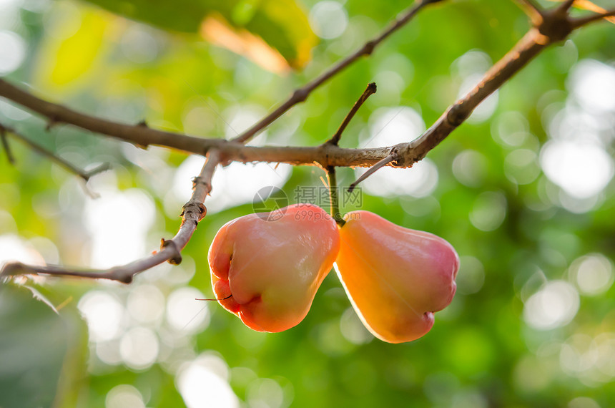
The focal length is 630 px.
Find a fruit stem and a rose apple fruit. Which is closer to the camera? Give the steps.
Fruit stem: pixel (335, 196), depth: about 26.1 cm
Rose apple fruit: pixel (272, 264), depth: about 23.4 cm
Comparison: 23.4 < 26.1
Closer: rose apple fruit
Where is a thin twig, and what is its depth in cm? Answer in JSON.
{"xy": [352, 113], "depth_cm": 23.7}
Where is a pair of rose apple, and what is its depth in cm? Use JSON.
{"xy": [310, 253], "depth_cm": 24.2}
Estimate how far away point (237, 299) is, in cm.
23.6
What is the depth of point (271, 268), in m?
0.234
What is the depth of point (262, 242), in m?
0.236
